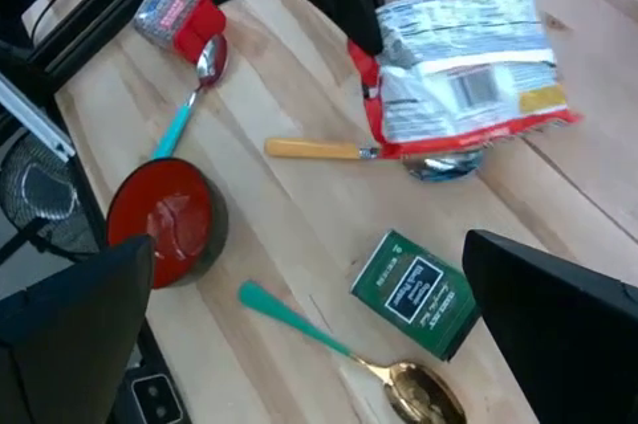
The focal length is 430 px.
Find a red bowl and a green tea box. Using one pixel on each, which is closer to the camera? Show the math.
Red bowl: pixel (167, 206), depth: about 40.0 cm
Green tea box: pixel (411, 289), depth: about 30.4 cm
Comparison: 30.4 < 40.0
Answer: green tea box
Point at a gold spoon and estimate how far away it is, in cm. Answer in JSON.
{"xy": [423, 403], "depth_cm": 28.9}
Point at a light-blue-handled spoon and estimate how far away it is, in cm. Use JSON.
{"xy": [211, 61], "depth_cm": 45.9}
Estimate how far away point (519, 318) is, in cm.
8.7
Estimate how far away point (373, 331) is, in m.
0.336
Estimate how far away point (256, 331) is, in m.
0.374
